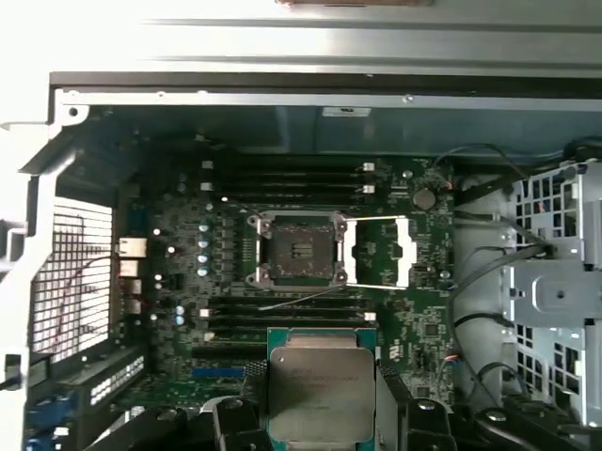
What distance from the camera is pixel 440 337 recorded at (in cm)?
34.7

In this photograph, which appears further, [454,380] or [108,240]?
[454,380]

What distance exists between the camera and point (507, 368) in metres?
0.36

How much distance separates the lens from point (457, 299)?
359 millimetres

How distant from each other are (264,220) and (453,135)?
0.577ft

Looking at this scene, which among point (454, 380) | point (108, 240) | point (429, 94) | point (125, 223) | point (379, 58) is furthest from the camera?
point (379, 58)

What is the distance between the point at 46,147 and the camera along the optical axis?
0.21 meters

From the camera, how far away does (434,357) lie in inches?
13.63

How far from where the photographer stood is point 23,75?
208mm

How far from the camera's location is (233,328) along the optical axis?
1.132 ft

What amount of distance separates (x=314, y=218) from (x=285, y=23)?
0.682ft

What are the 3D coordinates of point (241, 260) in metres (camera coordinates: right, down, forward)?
(-0.054, 0.029, 0.351)

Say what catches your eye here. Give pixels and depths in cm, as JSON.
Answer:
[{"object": "cpu", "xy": [320, 390], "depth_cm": 15.0}, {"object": "socket", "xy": [296, 249], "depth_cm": 35.0}]

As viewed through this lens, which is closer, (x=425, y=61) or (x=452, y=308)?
(x=452, y=308)

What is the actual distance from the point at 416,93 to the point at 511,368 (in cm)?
27.2

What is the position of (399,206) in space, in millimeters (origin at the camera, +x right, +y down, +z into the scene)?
(95, -22, 353)

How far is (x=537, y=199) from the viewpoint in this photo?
1.070 feet

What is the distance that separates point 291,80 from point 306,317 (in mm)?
215
